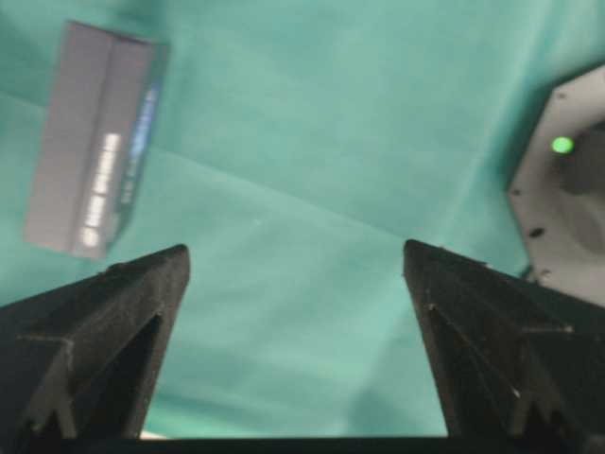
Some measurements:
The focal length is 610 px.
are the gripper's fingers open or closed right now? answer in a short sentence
they're open, with a wide gap between them.
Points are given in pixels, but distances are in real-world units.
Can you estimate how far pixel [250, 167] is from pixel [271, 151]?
about 2.1 centimetres
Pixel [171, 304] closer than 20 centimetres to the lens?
yes
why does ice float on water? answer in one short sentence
ice is less dense than liquid water.
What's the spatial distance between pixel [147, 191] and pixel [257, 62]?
about 13.0 centimetres
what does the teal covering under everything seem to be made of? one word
fabric
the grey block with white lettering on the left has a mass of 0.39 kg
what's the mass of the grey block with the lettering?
0.39 kg
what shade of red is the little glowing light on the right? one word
green
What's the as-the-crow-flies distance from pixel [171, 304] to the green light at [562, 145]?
about 40.6 centimetres
